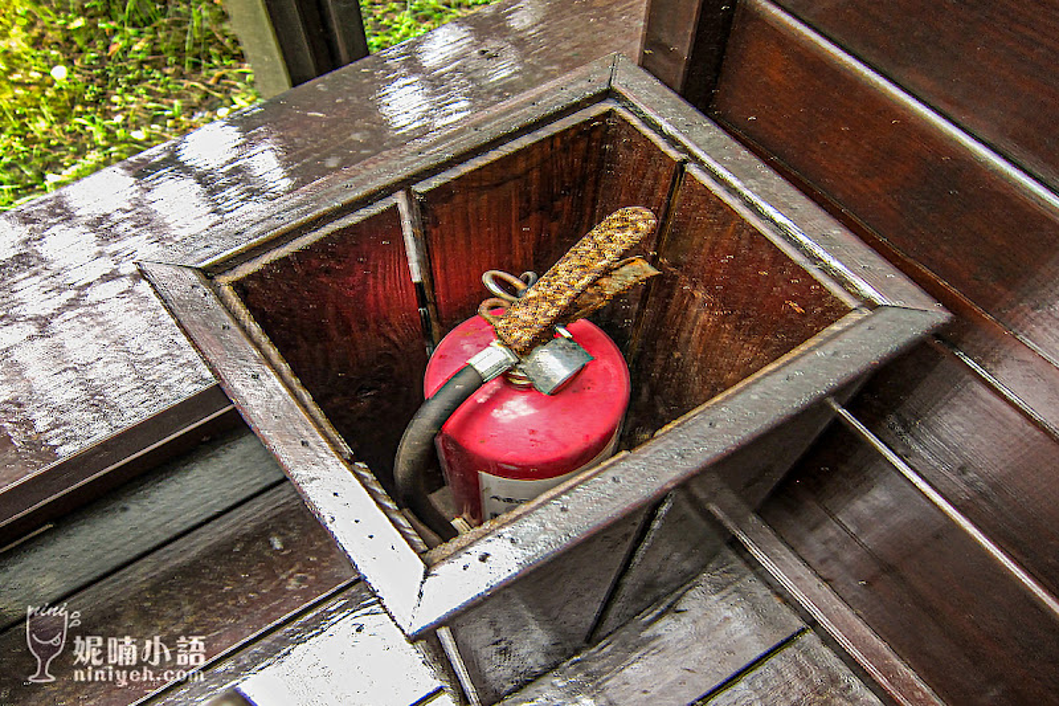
Query: I'm curious how wide the red fire extinguisher at (x=524, y=383) is. I need it in cm.
Result: 15.6 cm
Query: How far does the black rubber hose at (x=425, y=448) lie from the point of view of this shot in cm?
Result: 65.6 cm
Query: What's the range from the camera to the red fire extinguisher at (x=524, y=383) in cm?
Result: 69.9 cm
Query: I need the width of the black rubber hose at (x=425, y=448). I need it in cm.
Result: 2.4 cm
